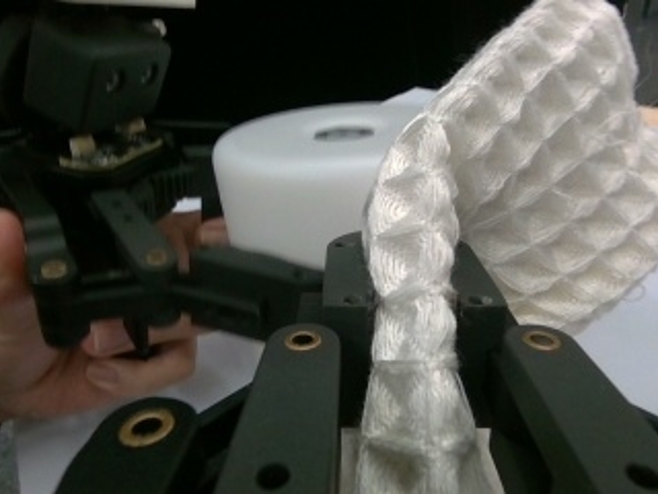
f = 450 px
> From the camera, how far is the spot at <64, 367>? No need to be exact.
~21 cm
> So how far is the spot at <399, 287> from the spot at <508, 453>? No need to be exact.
~3 cm
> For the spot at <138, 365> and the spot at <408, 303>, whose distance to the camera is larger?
the spot at <138, 365>
